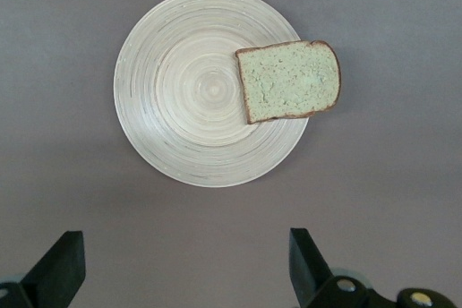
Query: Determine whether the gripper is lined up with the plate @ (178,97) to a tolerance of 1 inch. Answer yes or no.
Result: no
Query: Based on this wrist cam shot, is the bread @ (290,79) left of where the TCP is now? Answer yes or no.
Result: no
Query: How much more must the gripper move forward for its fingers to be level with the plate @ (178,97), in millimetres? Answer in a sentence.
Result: In the pointing direction, the distance still to close between the jaws and the plate @ (178,97) is 395 millimetres.
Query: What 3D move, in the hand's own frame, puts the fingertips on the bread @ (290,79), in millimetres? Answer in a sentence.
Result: The TCP reaches the bread @ (290,79) after a tool-frame translation of 125 millimetres right, 70 millimetres up and 343 millimetres forward.
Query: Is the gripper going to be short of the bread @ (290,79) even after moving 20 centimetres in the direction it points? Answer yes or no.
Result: yes
